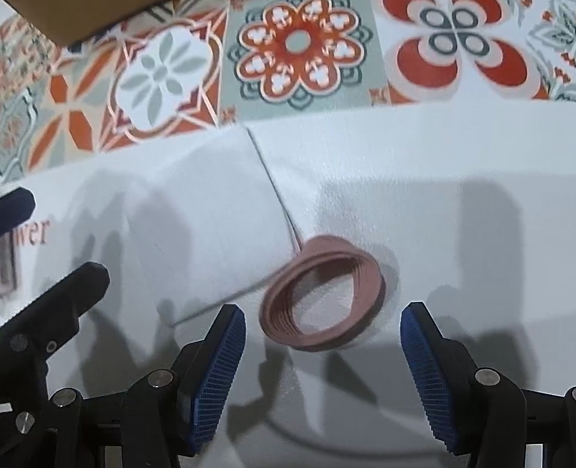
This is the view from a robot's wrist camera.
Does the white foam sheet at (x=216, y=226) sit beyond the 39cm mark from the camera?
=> No
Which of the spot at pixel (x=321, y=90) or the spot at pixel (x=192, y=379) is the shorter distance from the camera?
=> The spot at pixel (x=192, y=379)
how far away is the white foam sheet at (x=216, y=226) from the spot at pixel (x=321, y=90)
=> 8.6cm
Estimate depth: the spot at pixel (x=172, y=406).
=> 7.4cm
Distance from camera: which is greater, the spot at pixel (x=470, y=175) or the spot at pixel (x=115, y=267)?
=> The spot at pixel (x=115, y=267)
